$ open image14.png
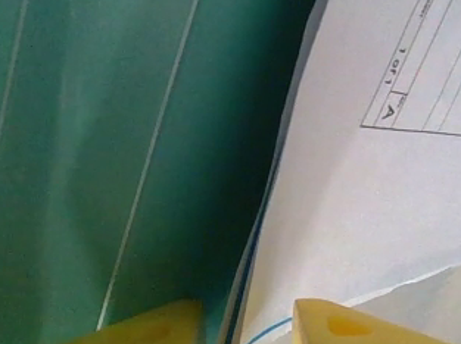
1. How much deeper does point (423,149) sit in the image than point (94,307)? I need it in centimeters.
~4.6 centimeters.
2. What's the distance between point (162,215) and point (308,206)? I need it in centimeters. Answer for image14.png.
~3.2 centimeters.
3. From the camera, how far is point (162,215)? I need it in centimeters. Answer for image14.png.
~8.3 centimeters.
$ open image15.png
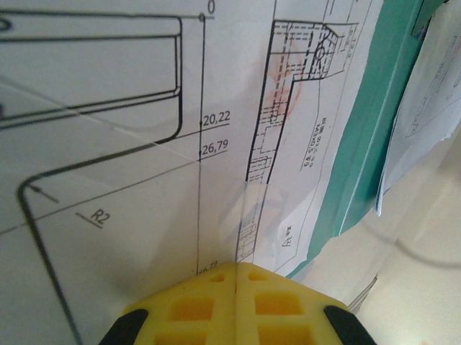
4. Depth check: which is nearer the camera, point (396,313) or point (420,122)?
Point (420,122).
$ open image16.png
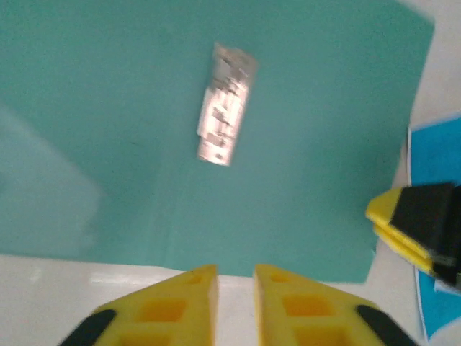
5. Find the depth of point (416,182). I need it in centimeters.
~33.7 centimeters.
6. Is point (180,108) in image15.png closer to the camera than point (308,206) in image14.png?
Yep.
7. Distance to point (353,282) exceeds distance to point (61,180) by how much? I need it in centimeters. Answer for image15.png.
~27.9 centimeters.
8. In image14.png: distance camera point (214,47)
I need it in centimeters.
~7.3 centimeters.
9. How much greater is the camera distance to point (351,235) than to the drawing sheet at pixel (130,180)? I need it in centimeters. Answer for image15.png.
~14.2 centimeters.
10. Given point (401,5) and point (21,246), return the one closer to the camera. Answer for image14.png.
Point (21,246).
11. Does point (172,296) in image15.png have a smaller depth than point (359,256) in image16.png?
Yep.
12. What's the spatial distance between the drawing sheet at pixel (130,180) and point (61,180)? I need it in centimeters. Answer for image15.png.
~1.3 centimeters.
